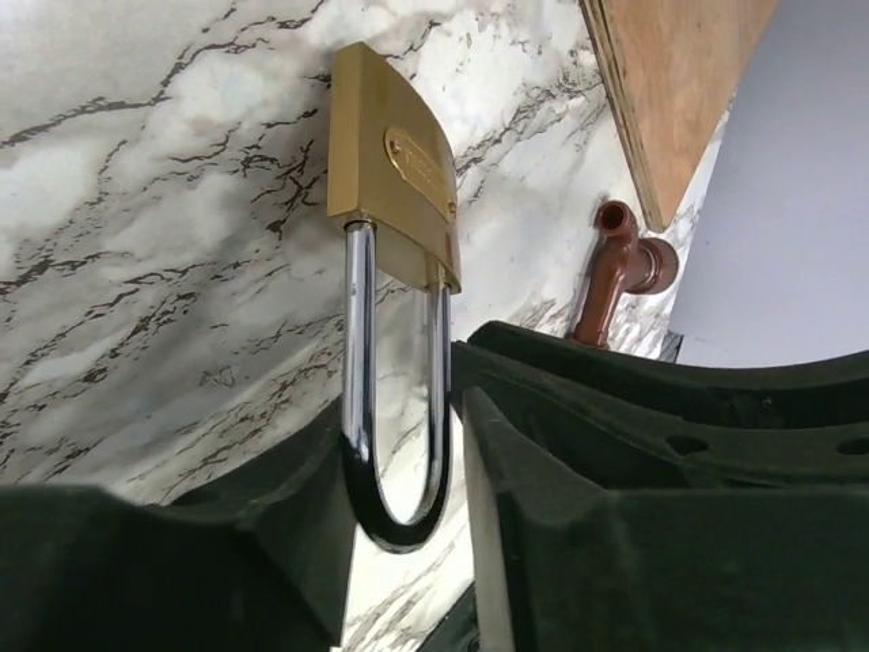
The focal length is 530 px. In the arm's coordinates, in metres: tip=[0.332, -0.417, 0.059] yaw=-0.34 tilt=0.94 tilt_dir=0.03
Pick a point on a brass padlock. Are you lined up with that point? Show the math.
Brass padlock: pixel (390, 155)
Spot straight below the gripper: (415, 399)
Offset right in the image ~ 0.007 m, after correcting for the viewing angle (in raw pixels, the point is left of the landing spot)
Offset up in the image ~ 0.063 m
Image right, in the arm's axes = (cos(yaw), sin(yaw)) = (cos(-0.34), sin(-0.34)) = (0.943, -0.333)
Image up, in the arm's axes = (-sin(yaw), cos(yaw)) = (0.333, 0.943)
Move = offset right * image right + offset up * image up = 0.007 * (0.943, -0.333) + 0.063 * (0.333, 0.943) = (0.028, 0.057) m
Goal = tip + move = (0.332, -0.417) + (0.028, 0.057) = (0.360, -0.360) m
Length of the move = sqrt(0.028**2 + 0.057**2) = 0.064 m
Lined up (within 0.02 m)? 0.064 >= 0.02, so no
